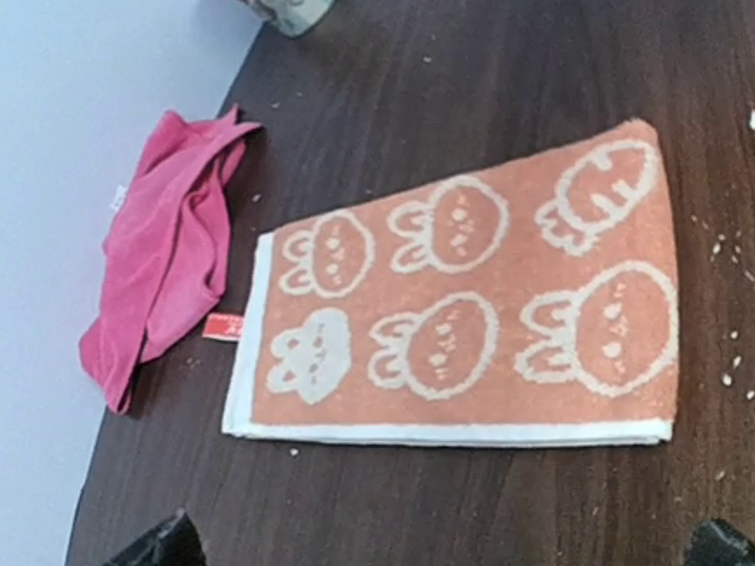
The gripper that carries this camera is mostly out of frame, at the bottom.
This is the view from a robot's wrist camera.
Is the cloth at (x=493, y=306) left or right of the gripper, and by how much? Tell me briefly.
Around 0.021 m to the right.
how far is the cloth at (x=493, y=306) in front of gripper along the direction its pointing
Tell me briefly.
Approximately 0.148 m.
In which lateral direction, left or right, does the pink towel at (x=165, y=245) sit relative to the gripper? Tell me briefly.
My answer: left.
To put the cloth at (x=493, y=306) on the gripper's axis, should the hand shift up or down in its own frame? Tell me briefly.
It's down.
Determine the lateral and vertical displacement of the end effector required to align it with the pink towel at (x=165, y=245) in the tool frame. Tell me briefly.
Move 0.223 m to the left and 0.083 m down.
